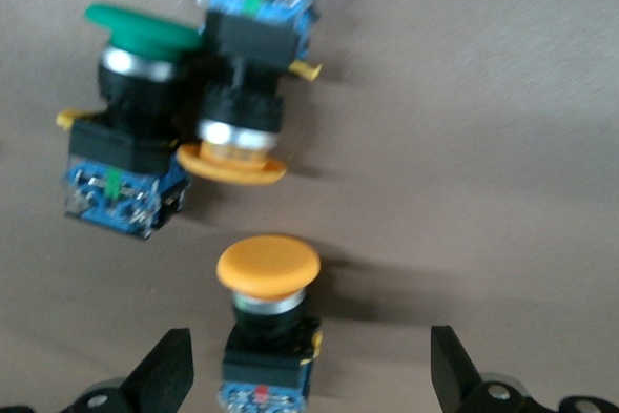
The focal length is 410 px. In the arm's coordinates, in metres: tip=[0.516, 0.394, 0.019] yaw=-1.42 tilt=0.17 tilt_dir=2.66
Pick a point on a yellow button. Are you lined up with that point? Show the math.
Yellow button: pixel (268, 268)
Going straight down, the gripper lands at: (314, 325)
Gap right in the picture ≈ -0.015 m
Gap up in the picture ≈ 0.031 m
Picture right, in the arm's axes = (cos(yaw), sin(yaw)) = (cos(-1.42), sin(-1.42)) = (0.150, -0.989)
Picture up, in the arm's axes = (-sin(yaw), cos(yaw)) = (0.989, 0.150)
Move = gap right × picture right + gap up × picture up = -0.015 × (0.150, -0.989) + 0.031 × (0.989, 0.150) = (0.028, 0.019) m
Goal = tip + move = (0.516, 0.394) + (0.028, 0.019) = (0.544, 0.413) m
Length of the move = √(0.028² + 0.019²) = 0.034 m
Lined up (within 0.02 m)? 0.034 ≥ 0.02, so no
